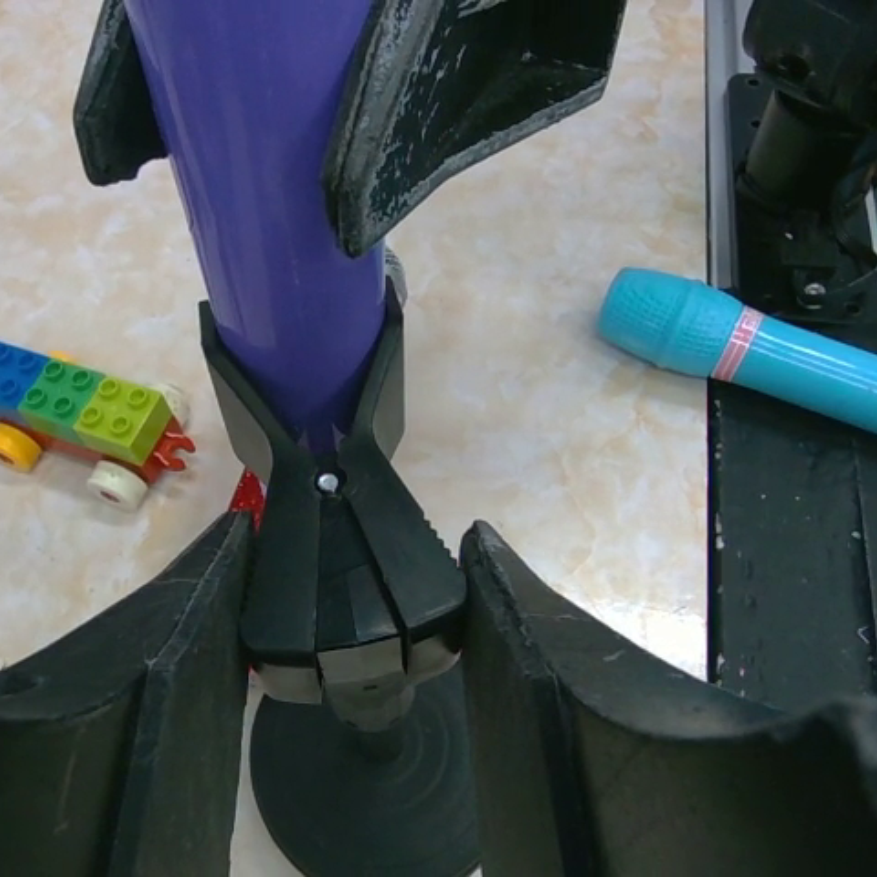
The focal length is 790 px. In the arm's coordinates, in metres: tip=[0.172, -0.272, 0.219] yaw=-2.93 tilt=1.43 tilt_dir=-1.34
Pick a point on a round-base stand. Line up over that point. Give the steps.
Round-base stand: at (364, 795)
Spot straight below the gripper: (352, 541)
Gap right in the image ~ -0.020 m
Gap up in the image ~ -0.018 m
Image right, in the arm's axes = (cos(yaw), sin(yaw)) = (cos(-2.93), sin(-2.93)) = (-0.978, -0.210)
Image up, in the arm's axes = (-sin(yaw), cos(yaw)) = (0.210, -0.978)
Move = gap right * image right + gap up * image up = -0.020 * (-0.978, -0.210) + (-0.018) * (0.210, -0.978) = (0.016, 0.022) m
Target = tip + move = (0.172, -0.272) + (0.016, 0.022) = (0.188, -0.250) m
Length of the move = sqrt(0.016**2 + 0.022**2) = 0.027 m
Lined up to begin with (within 0.02 m)? 0.027 >= 0.02, so no
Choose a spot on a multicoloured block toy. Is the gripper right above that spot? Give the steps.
Multicoloured block toy: at (68, 410)
Spot straight below the gripper: (352, 541)
Gap right in the image ~ -0.153 m
Gap up in the image ~ 0.142 m
Image right, in the arm's axes = (cos(yaw), sin(yaw)) = (cos(-2.93), sin(-2.93)) = (-0.978, -0.210)
Image up, in the arm's axes = (-sin(yaw), cos(yaw)) = (0.210, -0.978)
Move = gap right * image right + gap up * image up = -0.153 * (-0.978, -0.210) + 0.142 * (0.210, -0.978) = (0.179, -0.107) m
Target = tip + move = (0.172, -0.272) + (0.179, -0.107) = (0.351, -0.379) m
Length of the move = sqrt(0.179**2 + (-0.107)**2) = 0.209 m
Lined up (within 0.02 m)? 0.209 >= 0.02, so no
